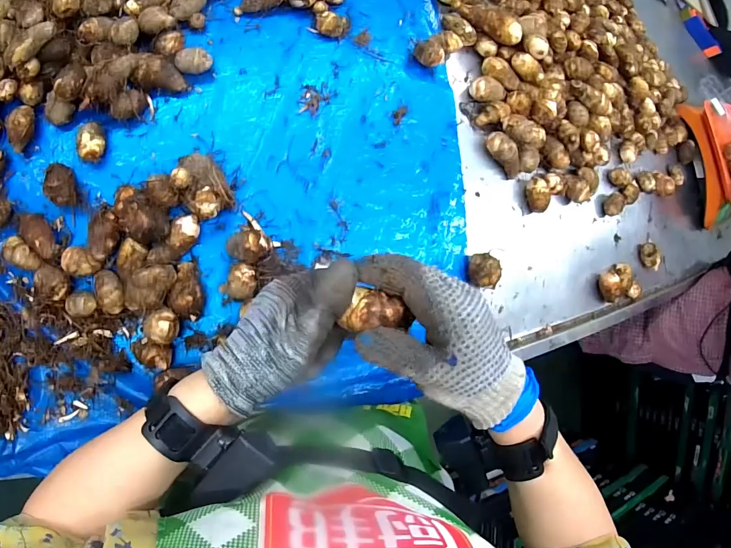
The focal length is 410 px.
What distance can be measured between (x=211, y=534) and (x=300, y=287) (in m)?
0.160

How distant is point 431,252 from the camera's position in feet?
1.669

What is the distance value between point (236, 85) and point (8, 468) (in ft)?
1.843

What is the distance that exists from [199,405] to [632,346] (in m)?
0.868

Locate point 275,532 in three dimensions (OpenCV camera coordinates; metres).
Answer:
(-0.046, 0.143, 0.191)

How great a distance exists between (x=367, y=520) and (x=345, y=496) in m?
0.030

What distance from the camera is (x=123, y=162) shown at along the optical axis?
1.340 ft

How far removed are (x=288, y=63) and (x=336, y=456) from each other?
451 mm

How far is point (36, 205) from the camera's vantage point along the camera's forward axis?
1.210 feet

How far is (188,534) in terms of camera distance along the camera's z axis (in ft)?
0.583

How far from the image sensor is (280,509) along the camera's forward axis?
8.35 inches

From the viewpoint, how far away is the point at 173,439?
22.2cm

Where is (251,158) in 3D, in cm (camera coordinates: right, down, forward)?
(-12.9, -13.8, 45.4)

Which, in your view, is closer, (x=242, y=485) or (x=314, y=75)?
(x=242, y=485)

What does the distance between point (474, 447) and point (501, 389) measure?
0.069 meters

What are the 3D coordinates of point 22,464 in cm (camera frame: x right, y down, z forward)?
(-40.7, 22.5, 32.4)

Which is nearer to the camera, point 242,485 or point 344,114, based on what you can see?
point 242,485

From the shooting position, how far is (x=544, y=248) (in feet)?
1.856

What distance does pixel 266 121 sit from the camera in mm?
459

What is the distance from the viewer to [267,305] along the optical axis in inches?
9.88
